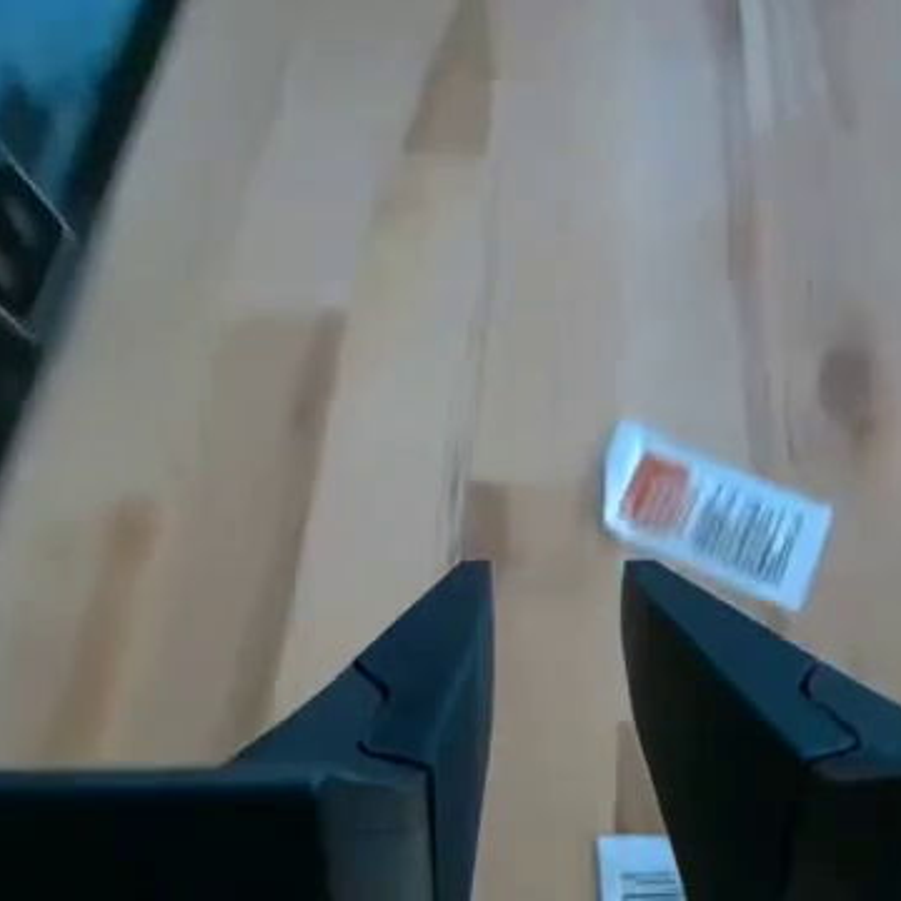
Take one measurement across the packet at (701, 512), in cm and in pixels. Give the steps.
True size ≈ 6.4 cm
Edge pixels: (604, 472), (816, 561)
Size in the image = √((816 - 604)² + (561 - 472)²) = 230 px
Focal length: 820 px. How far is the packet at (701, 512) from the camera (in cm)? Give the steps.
Depth = focal length · true size / size in the image = 820 · 6.4 / 230 = 22.8 cm
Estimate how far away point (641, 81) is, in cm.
30.3
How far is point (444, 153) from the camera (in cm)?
29.2
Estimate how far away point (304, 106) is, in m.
0.30
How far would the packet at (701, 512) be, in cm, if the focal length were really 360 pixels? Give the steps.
Depth = focal length · true size / size in the image = 360 · 6.4 / 230 = 10.0 cm
